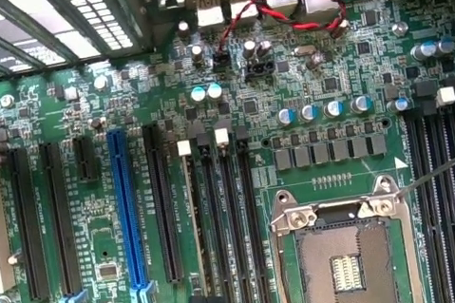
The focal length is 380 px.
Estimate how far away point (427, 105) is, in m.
0.186
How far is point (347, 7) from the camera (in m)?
0.207
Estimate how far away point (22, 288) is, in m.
0.226
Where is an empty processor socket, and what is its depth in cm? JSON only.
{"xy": [346, 270], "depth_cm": 20.9}
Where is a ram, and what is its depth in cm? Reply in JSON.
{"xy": [199, 221], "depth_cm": 21.4}
